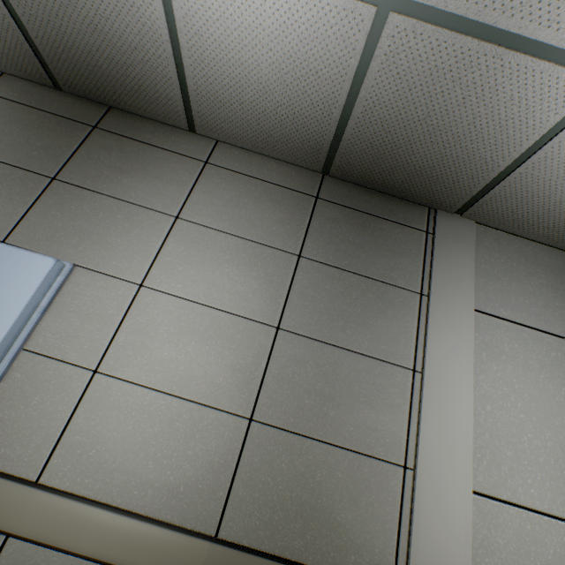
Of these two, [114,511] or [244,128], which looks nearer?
[114,511]

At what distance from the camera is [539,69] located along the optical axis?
1209 millimetres

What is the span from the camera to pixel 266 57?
4.81ft

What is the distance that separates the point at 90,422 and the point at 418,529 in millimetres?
1616

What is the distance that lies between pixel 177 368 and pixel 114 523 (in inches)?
25.3

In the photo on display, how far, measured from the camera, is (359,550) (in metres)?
1.28

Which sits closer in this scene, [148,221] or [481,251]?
[148,221]

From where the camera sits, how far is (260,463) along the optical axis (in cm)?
136

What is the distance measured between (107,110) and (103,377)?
1.87 metres

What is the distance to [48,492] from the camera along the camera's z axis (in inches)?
46.7

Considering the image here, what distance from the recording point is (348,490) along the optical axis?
1358 mm

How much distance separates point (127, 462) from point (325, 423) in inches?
37.4

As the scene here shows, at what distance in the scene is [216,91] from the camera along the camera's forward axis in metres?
1.71

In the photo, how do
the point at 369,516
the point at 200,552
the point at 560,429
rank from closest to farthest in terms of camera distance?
the point at 200,552
the point at 369,516
the point at 560,429

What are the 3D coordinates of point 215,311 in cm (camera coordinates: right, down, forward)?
(-38, 16, 160)

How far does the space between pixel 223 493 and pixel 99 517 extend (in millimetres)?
507

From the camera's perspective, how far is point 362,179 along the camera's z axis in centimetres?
200

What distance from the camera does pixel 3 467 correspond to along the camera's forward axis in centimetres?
123

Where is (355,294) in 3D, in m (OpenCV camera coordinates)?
(0.45, 0.07, 1.75)

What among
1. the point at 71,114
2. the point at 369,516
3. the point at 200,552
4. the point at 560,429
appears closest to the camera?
the point at 200,552

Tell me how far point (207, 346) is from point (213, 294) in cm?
30

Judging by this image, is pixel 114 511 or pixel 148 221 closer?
pixel 114 511

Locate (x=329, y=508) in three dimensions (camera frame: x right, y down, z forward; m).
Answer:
(0.22, 1.06, 1.32)
